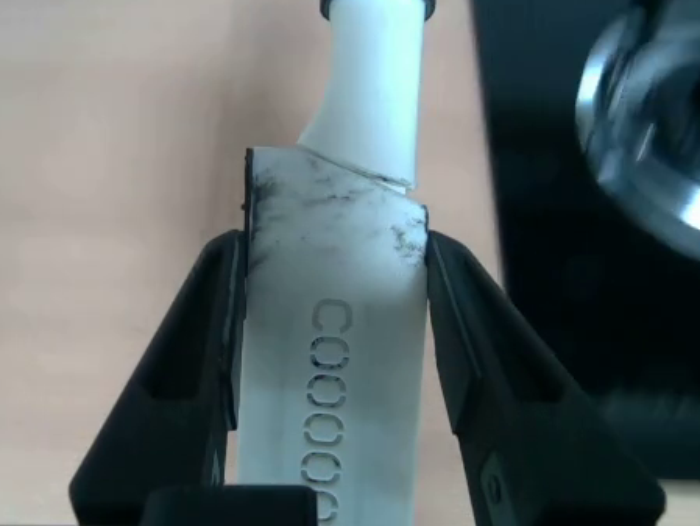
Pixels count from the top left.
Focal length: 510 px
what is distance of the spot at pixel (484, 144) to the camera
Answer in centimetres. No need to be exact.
From where the picture was taken, the spot at pixel (484, 144) is about 41 centimetres away.
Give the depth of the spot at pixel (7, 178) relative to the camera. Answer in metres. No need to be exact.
In this image, the depth of the spot at pixel (7, 178) is roughly 0.36 metres.
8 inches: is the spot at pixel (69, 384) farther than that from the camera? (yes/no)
Yes.
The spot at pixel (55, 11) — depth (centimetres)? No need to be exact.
Seen from the camera, the spot at pixel (55, 11) lies at a depth of 43 centimetres.
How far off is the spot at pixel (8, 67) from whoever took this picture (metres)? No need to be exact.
Looking through the camera, the spot at pixel (8, 67) is about 0.40 metres away.
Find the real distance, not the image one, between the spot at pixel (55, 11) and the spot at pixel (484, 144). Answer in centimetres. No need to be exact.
The real-world distance between the spot at pixel (55, 11) and the spot at pixel (484, 144) is approximately 39 centimetres.
